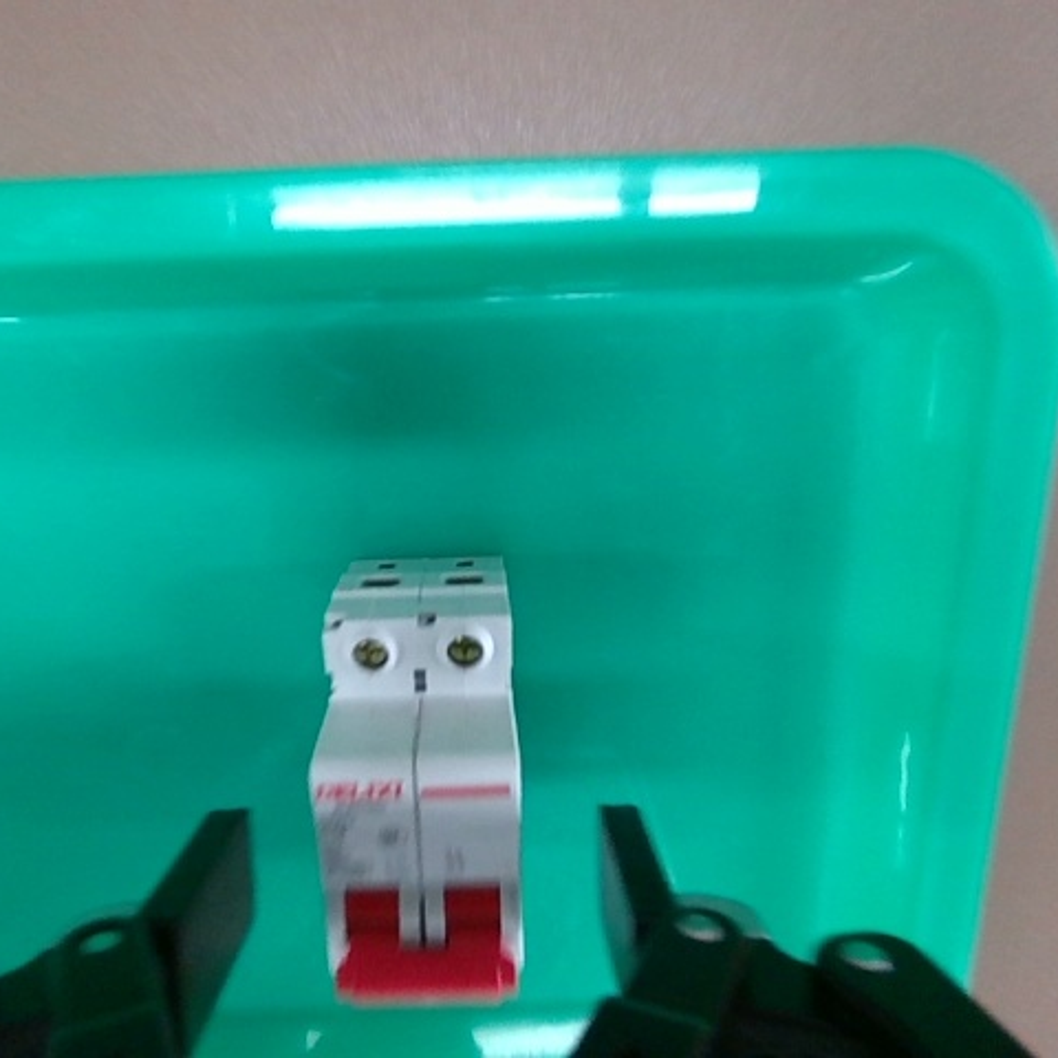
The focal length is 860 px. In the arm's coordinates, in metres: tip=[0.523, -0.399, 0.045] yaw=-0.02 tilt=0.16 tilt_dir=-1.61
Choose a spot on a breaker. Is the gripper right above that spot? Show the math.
Breaker: pixel (413, 781)
Where the gripper would land: (422, 843)
Gap right in the picture ≈ 0.000 m
Gap up in the picture ≈ 0.022 m
Picture right, in the arm's axes = (cos(yaw), sin(yaw)) = (cos(-0.02), sin(-0.02)) = (1.000, -0.020)
Picture up, in the arm's axes = (-sin(yaw), cos(yaw)) = (0.020, 1.000)
Move = gap right × picture right + gap up × picture up = 0.000 × (1.000, -0.020) + 0.022 × (0.020, 1.000) = (0.000, 0.022) m
Target = tip + move = (0.523, -0.399) + (0.000, 0.022) = (0.523, -0.377) m
Distance to move = √(0.000² + 0.022²) = 0.022 m
Lined up (within 0.02 m)? 0.022 ≥ 0.02, so no
